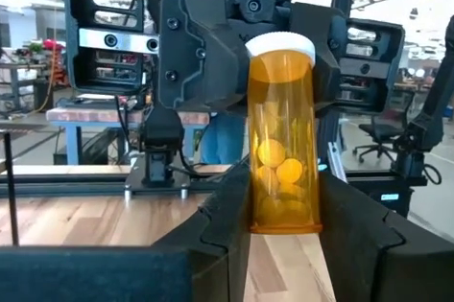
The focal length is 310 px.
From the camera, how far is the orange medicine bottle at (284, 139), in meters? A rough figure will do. 0.10 m
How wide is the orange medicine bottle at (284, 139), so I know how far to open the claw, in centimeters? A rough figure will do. 2 cm
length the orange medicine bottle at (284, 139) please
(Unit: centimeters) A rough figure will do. 7 cm
